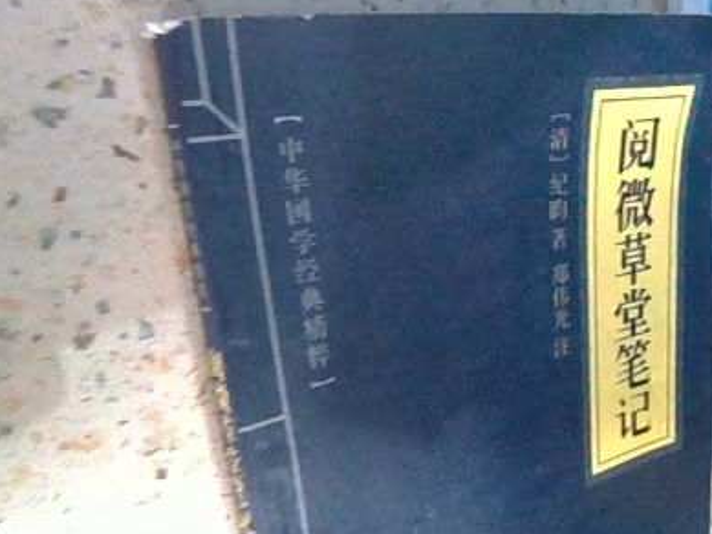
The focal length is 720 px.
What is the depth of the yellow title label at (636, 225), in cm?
17.5
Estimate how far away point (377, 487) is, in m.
0.14
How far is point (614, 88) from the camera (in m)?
0.15
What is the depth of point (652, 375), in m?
0.18
